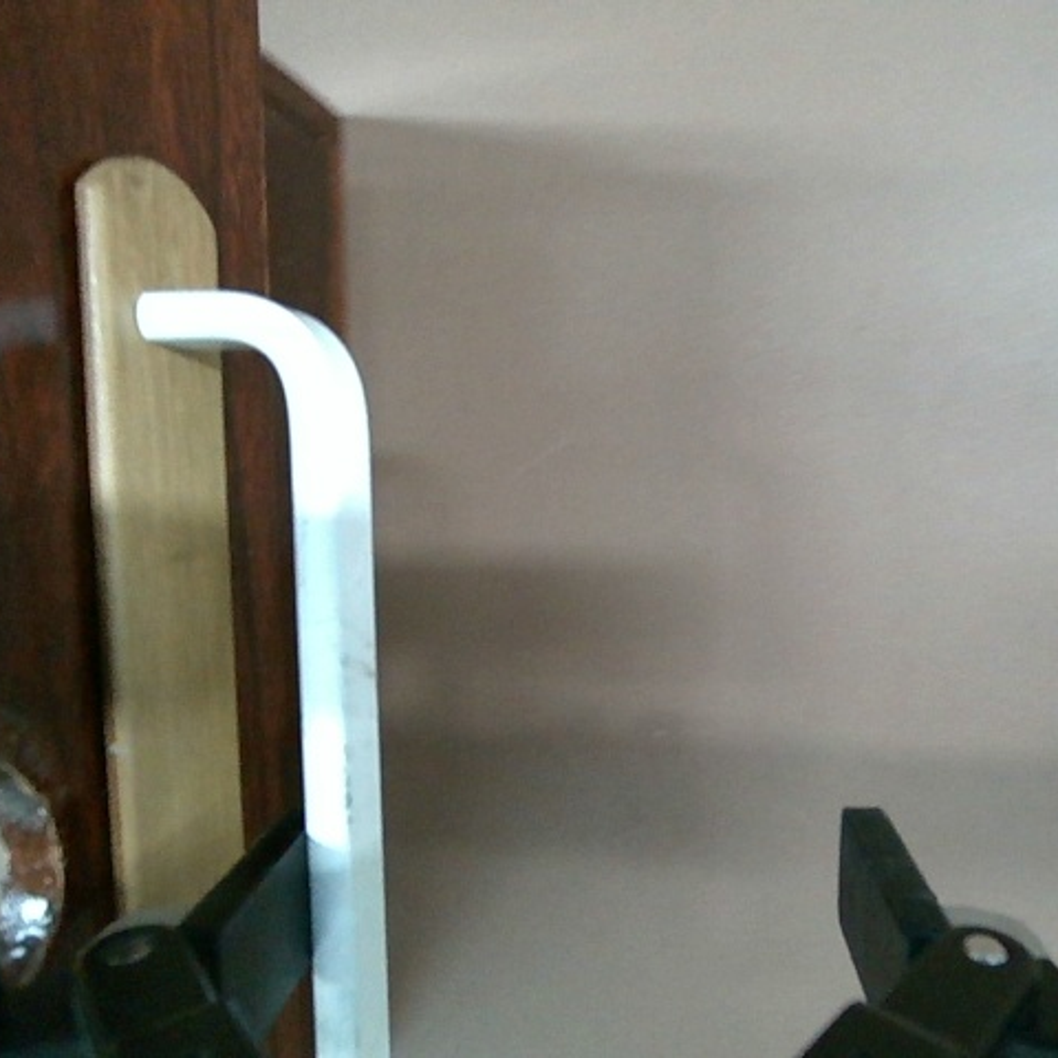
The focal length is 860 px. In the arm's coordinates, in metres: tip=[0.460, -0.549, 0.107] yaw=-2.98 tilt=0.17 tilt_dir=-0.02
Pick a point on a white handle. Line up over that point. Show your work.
White handle: pixel (331, 472)
Spot straight below the gripper: (672, 708)
Error right in the picture ≈ -0.026 m
Error up in the picture ≈ 0.074 m
Picture right, in the arm's axes = (cos(yaw), sin(yaw)) = (cos(-2.98), sin(-2.98)) = (-0.987, -0.161)
Picture up, in the arm's axes = (-sin(yaw), cos(yaw)) = (0.161, -0.987)
Move = error right × picture right + error up × picture up = -0.026 × (-0.987, -0.161) + 0.074 × (0.161, -0.987) = (0.038, -0.069) m
Target = tip + move = (0.460, -0.549) + (0.038, -0.069) = (0.498, -0.618) m
Distance to move = √(0.038² + (-0.069)²) = 0.079 m
Lined up before moving (within 0.02 m)? 0.079 ≥ 0.02, so no
